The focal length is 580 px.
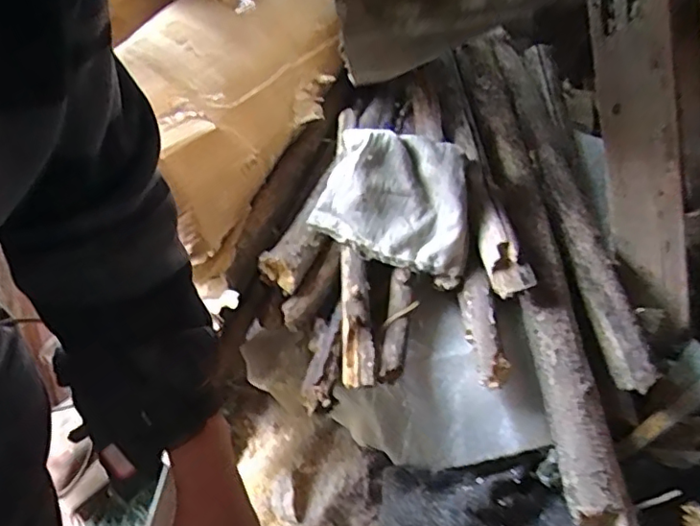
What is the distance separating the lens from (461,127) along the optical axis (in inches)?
29.46

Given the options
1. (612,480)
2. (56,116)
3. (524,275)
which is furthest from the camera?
(524,275)

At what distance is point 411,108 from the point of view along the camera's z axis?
0.790 m

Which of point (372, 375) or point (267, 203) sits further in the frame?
point (267, 203)

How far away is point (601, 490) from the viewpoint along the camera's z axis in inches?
21.28

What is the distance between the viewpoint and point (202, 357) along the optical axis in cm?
42.0

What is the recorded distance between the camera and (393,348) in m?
0.599

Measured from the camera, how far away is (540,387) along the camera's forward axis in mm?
614

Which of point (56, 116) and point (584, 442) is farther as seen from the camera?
point (584, 442)

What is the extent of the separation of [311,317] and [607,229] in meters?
0.365

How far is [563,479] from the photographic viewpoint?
576mm

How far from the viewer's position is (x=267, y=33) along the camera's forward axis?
2.687 ft

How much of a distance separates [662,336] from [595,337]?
128 millimetres

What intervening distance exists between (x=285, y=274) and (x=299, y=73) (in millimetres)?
310

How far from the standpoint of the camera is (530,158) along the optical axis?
0.743 metres

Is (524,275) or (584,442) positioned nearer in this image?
(584,442)

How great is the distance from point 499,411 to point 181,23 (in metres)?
0.595

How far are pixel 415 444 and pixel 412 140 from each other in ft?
1.097

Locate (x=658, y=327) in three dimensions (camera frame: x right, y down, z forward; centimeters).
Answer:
(36.6, 7.7, 69.2)

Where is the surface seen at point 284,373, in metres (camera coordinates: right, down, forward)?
(-0.077, 0.130, 0.685)

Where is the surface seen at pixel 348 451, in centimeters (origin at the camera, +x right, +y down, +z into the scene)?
(-0.2, 24.0, 74.3)

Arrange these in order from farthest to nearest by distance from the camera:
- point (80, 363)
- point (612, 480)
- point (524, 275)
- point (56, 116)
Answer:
point (524, 275) > point (612, 480) > point (80, 363) > point (56, 116)

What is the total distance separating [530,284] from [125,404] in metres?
0.416
